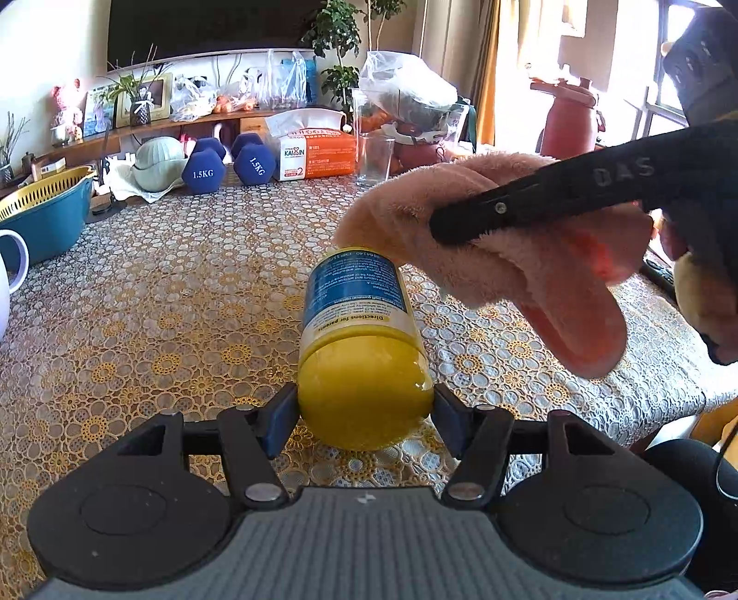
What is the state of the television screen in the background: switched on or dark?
Dark, with no picture visible

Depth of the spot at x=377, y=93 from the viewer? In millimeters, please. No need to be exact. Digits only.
484

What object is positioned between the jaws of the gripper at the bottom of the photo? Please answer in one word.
Container

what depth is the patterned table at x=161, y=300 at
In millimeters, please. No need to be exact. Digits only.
242

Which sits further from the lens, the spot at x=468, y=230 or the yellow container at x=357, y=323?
spot at x=468, y=230

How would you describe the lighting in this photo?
The scene is brightly lit, with strong daylight entering from the window on the right.

